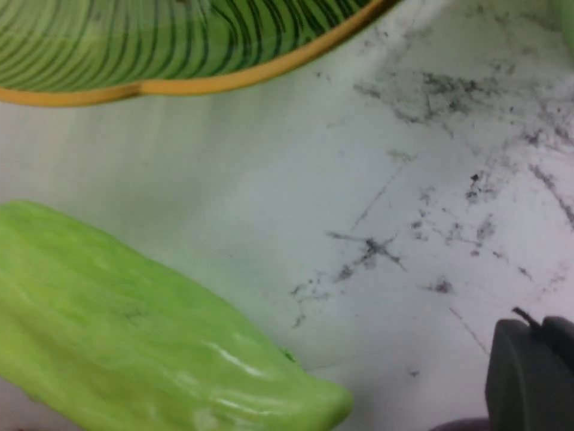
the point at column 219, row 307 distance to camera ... 0.154 metres
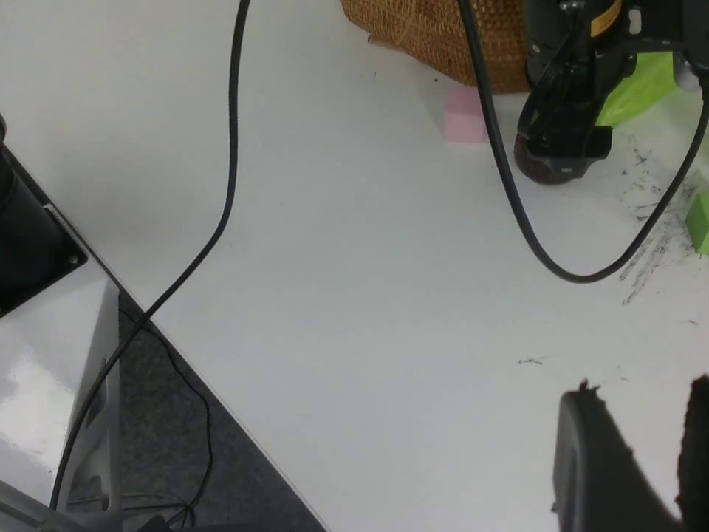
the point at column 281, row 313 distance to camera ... 0.524 metres
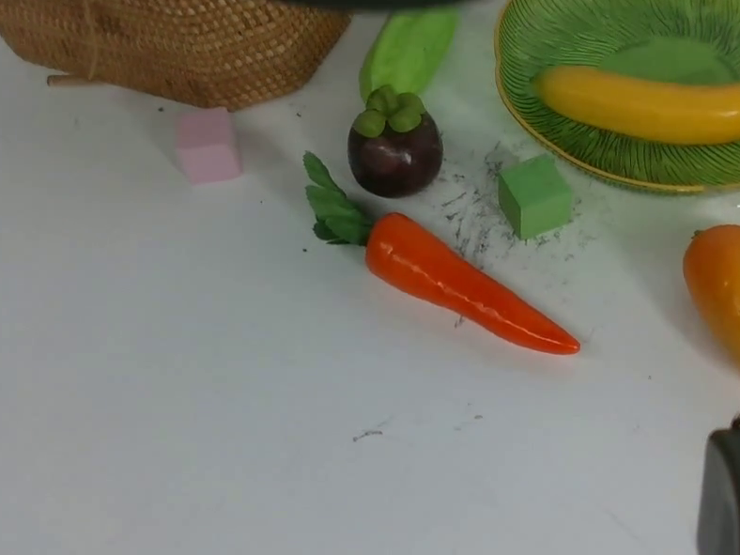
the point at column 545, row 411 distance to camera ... 0.474 metres
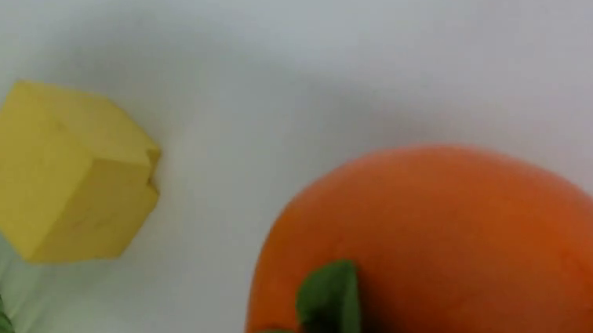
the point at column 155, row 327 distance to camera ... 0.208 metres
